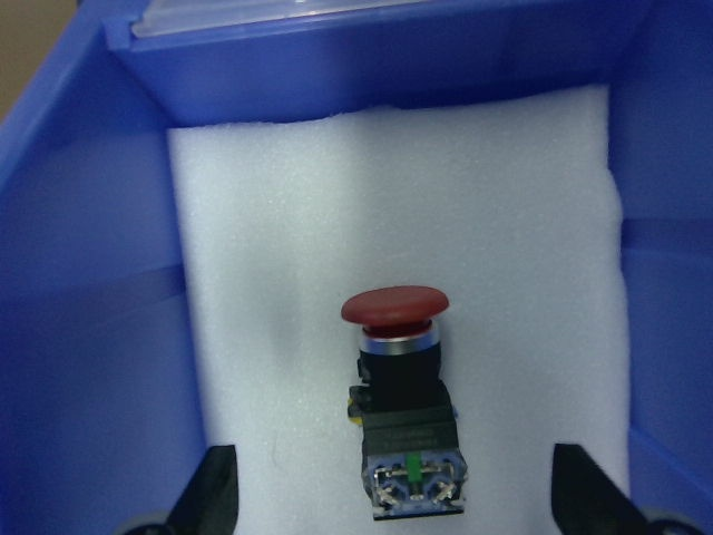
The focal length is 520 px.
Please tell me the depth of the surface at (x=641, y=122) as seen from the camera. 17.5 centimetres.
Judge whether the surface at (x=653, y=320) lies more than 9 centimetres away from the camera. Yes.
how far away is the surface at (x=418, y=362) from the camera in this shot 17.7 centimetres.
